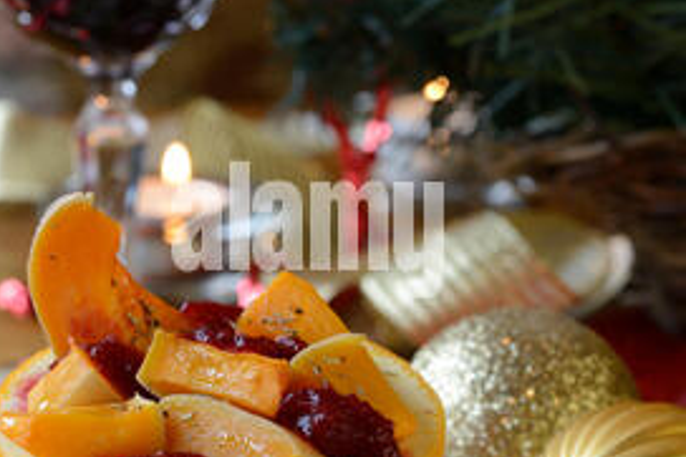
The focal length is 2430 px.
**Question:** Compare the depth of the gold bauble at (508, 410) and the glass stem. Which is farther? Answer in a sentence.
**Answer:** The glass stem is the farther one.

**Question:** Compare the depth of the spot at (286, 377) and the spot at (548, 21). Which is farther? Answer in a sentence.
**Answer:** The spot at (548, 21) is the farther one.

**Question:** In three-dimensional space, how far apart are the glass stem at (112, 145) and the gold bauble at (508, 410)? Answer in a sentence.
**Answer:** I get 0.147 m.

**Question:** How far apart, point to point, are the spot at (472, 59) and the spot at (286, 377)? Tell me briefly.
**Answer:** ~0.169 m

